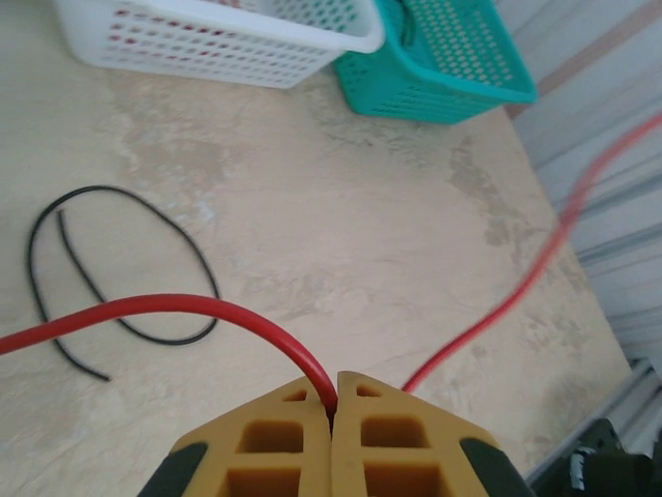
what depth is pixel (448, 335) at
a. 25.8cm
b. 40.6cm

b

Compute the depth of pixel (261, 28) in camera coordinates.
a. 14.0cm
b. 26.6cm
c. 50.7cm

b

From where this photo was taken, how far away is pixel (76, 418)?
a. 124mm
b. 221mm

b

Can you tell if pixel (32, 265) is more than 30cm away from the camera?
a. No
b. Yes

a

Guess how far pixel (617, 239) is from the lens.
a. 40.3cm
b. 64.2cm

b

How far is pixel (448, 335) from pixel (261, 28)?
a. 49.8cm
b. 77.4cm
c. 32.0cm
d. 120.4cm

c

